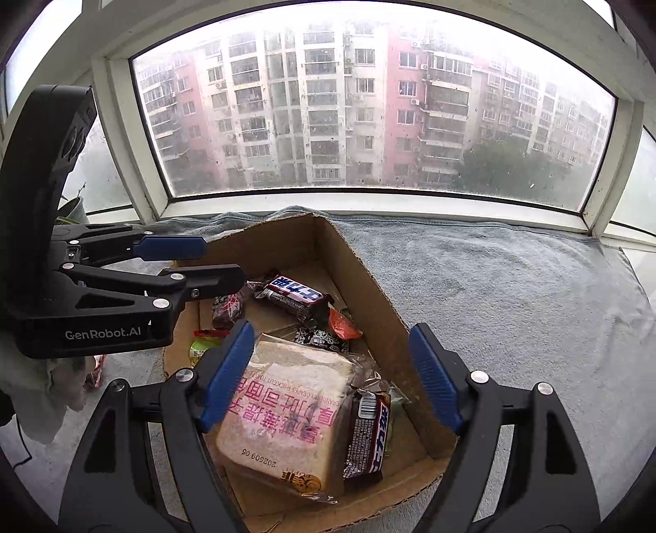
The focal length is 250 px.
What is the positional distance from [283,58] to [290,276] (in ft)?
0.89

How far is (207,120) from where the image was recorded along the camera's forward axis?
298 mm

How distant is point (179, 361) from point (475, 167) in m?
0.43

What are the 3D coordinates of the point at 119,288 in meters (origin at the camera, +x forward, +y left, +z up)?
(0.088, 0.098, -0.014)

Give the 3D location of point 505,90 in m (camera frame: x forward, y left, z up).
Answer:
(0.224, -0.241, 0.231)

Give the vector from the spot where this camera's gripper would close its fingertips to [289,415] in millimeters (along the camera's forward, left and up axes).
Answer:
(12, 27, -65)

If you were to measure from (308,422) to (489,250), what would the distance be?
302 mm

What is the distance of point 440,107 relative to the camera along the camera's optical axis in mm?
267

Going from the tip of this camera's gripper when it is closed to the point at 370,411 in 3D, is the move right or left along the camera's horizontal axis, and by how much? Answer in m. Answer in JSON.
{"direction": "right", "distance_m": 0.025}

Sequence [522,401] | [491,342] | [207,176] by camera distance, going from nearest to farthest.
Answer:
[522,401]
[491,342]
[207,176]

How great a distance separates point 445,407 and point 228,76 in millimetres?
387

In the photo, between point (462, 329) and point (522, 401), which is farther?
point (462, 329)

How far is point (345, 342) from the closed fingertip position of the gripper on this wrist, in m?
0.09

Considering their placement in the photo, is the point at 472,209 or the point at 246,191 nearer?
the point at 472,209

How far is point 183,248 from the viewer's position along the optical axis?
161 mm

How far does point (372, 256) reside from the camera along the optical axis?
30.1cm

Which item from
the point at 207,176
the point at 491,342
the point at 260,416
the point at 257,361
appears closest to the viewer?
the point at 260,416

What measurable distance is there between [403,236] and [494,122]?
0.22m

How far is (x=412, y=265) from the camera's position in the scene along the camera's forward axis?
28.6 centimetres

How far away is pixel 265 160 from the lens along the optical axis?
0.35m

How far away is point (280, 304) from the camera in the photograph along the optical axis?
232 millimetres

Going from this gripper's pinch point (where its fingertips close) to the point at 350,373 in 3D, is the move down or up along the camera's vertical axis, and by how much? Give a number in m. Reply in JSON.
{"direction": "down", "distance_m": 0.045}

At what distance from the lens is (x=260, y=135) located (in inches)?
12.50

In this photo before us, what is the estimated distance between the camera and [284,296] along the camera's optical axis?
0.23 meters

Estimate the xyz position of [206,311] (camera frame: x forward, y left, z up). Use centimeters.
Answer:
(24.4, 13.2, -5.6)

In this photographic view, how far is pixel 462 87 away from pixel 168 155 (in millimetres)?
455

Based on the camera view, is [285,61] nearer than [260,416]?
No
